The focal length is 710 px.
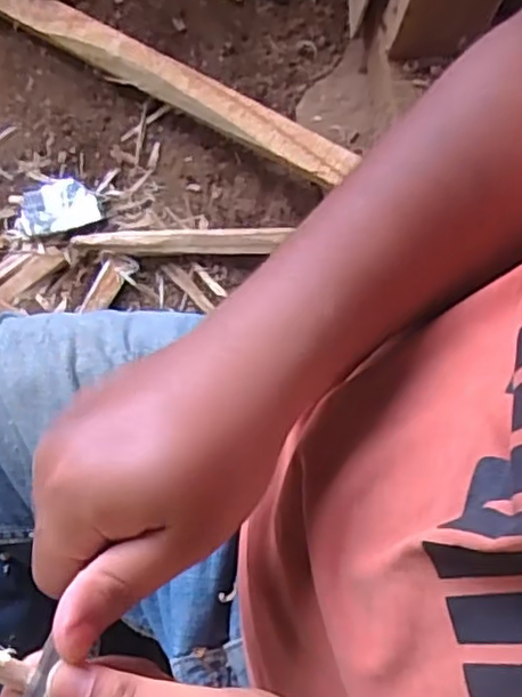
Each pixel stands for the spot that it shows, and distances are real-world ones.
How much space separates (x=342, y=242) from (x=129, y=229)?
0.556 metres

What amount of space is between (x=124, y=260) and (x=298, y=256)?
1.743ft

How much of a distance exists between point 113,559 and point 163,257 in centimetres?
59.7

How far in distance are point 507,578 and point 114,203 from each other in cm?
69.8

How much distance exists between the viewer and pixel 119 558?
25.0 cm

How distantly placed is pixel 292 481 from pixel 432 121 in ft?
0.580

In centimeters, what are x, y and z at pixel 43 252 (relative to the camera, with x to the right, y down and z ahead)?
(-24.9, -10.8, 81.8)

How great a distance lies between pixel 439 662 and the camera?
262 mm

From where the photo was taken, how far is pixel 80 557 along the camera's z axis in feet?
0.849

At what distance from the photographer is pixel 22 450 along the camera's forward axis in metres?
0.489

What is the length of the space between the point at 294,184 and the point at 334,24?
210mm

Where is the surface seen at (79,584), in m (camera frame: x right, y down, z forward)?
(-0.066, 0.085, 0.244)

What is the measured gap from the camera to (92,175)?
0.870 metres

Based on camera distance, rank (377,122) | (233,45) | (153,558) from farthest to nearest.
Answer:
(233,45) → (377,122) → (153,558)

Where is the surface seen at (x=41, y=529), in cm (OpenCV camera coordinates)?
(-8.4, 6.9, 26.0)

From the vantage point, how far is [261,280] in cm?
31.1

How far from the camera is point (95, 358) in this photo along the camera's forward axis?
1.635ft

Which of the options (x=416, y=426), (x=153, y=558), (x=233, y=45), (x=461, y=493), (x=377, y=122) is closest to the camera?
(x=153, y=558)

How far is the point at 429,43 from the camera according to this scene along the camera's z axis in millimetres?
783

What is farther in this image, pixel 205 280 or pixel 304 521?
pixel 205 280

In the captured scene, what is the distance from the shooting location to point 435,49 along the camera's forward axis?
0.796 metres

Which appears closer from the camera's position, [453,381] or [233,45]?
[453,381]

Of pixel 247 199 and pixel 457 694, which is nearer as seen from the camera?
pixel 457 694
